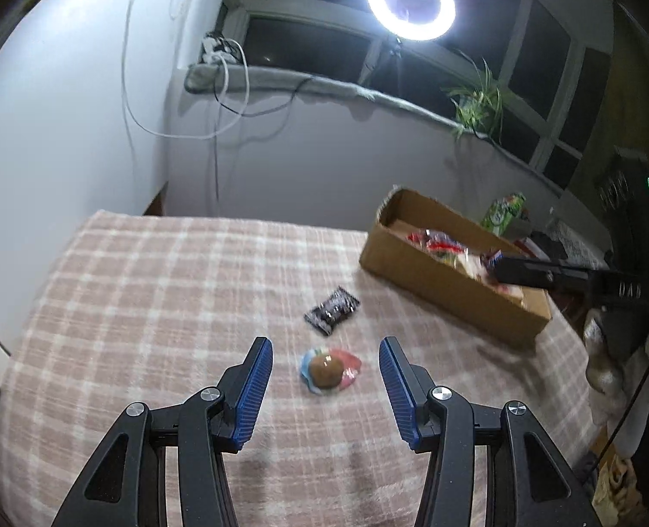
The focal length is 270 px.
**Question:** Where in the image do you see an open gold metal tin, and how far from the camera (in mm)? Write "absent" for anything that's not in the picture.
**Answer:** absent

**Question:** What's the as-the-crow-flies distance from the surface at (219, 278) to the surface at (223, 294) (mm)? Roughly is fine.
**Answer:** 22 millimeters

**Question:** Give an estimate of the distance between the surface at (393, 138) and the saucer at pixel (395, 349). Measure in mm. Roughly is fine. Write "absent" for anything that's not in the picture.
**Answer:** absent

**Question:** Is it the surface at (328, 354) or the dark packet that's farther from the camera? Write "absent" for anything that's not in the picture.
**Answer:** The dark packet

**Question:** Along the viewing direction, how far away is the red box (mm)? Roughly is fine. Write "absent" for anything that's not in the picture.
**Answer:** absent

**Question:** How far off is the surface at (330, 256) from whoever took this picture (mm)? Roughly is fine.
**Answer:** 315 millimeters

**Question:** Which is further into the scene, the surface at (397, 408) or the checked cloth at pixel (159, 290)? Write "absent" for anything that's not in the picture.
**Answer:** The checked cloth at pixel (159, 290)

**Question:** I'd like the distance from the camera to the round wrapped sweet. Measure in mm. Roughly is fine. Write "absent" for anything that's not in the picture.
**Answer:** 186 millimeters

